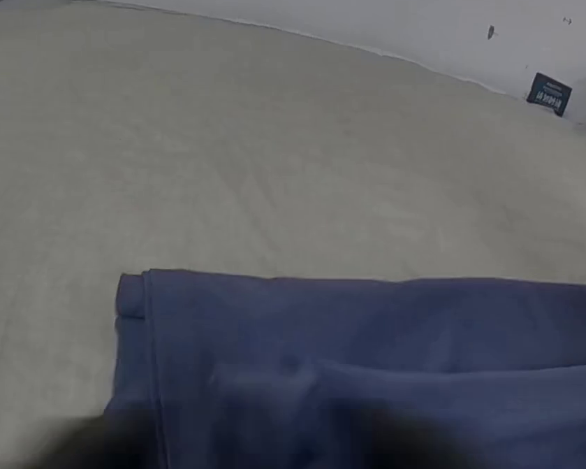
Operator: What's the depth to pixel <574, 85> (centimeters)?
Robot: 114.4 centimeters or so.
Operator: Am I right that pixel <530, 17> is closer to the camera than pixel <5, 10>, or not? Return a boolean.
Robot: false
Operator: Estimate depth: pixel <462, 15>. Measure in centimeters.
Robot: That's 103.9 centimeters.
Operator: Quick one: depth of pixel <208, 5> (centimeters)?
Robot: 102.0 centimeters from the camera.
